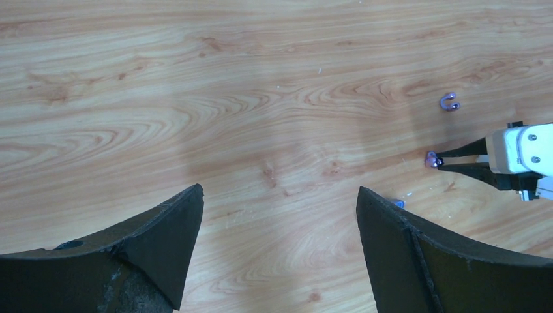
The spot at (102,200) has a depth from the camera of 31.5 cm.
Along the camera's viewing axis, the spot at (418,154) is 41.9 cm out.
The camera is separated from the spot at (397,229) by 9.8 cm.
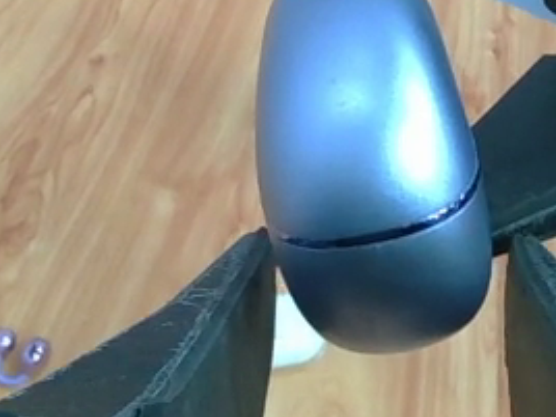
The spot at (121,276) has a depth from the camera of 51.4 cm.
Along the camera's viewing axis, the spot at (364,106) is 10.6 cm out.
The camera is separated from the spot at (486,409) by 53.1 cm.
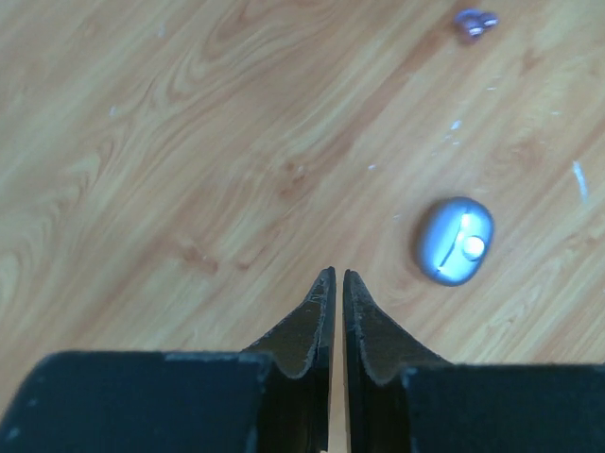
The spot at (25,258) has a depth from the camera of 29.8 cm.
Along the camera's viewing axis, the spot at (338,49) is 29.3 cm out.
The camera is separated from the spot at (385,178) by 29.4 cm.
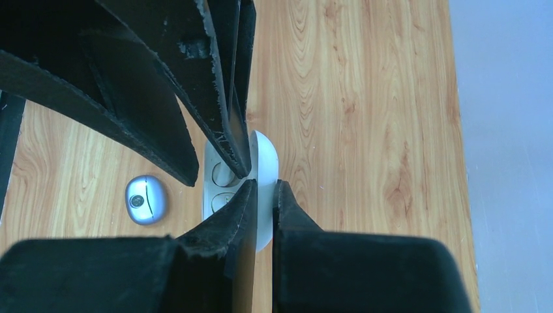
The spot at (535,186) has a depth from the camera of 41.8 cm.
Along the camera's viewing axis, the spot at (372,34) is 52.2 cm out.
The camera is separated from the spot at (258,69) by 44.8 cm.
